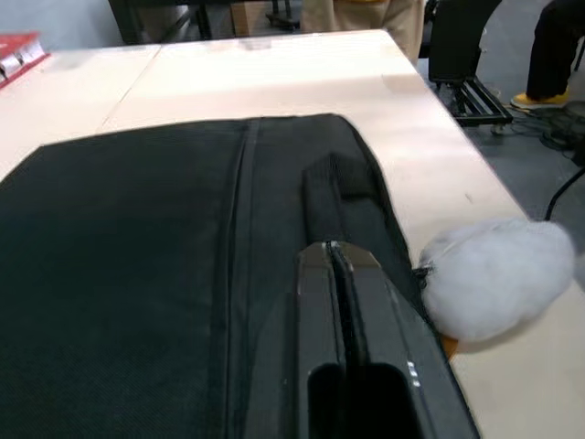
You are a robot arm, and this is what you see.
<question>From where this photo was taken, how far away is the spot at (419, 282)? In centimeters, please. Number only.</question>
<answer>19.0</answer>
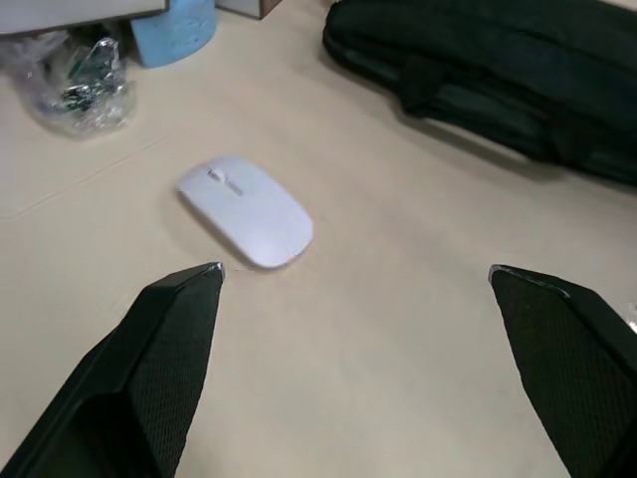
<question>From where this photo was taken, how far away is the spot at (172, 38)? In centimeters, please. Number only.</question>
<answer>38.9</answer>
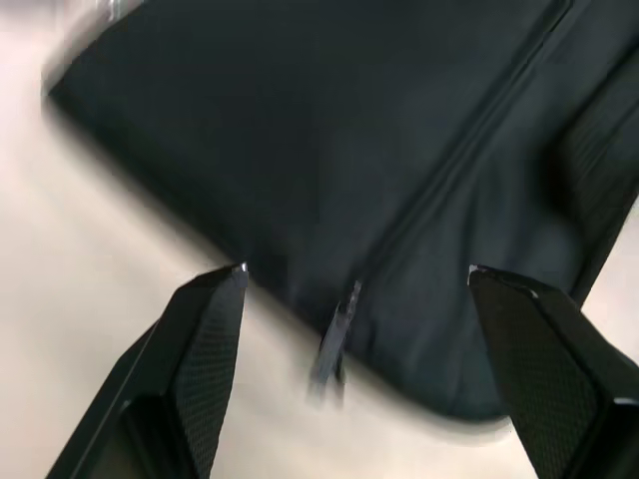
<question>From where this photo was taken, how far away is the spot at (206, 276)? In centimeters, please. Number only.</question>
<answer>8.8</answer>
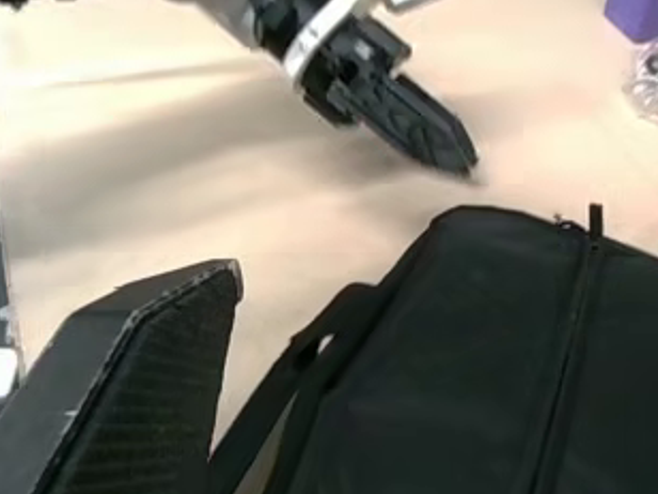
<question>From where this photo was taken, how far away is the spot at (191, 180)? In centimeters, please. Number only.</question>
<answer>47.1</answer>
